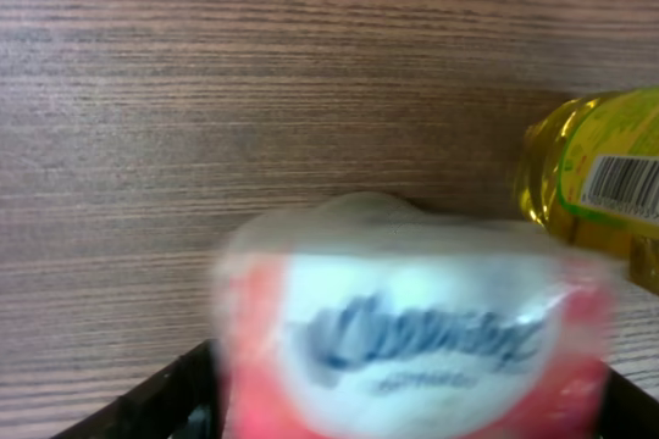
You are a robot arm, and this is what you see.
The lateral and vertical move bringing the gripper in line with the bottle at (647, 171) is 6.9 centimetres right and 3.9 centimetres up.
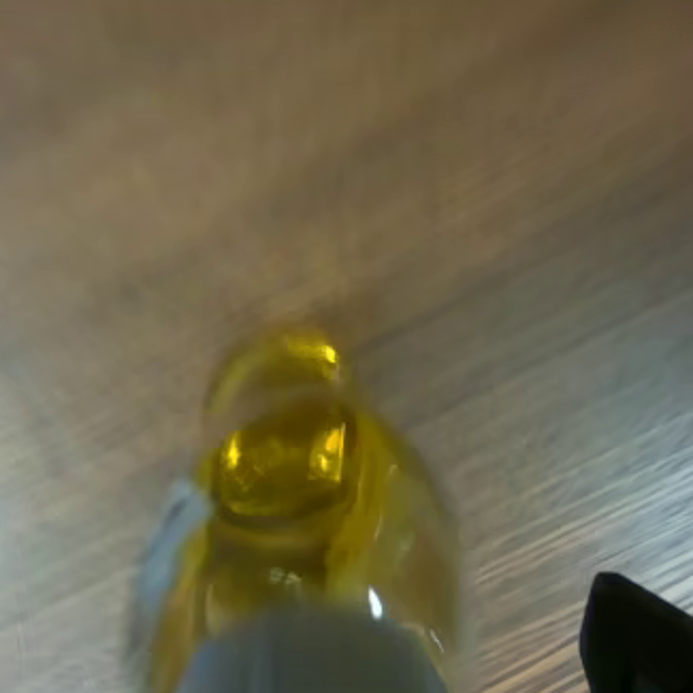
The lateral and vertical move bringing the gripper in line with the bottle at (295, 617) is 0.4 centimetres right and 9.5 centimetres down.
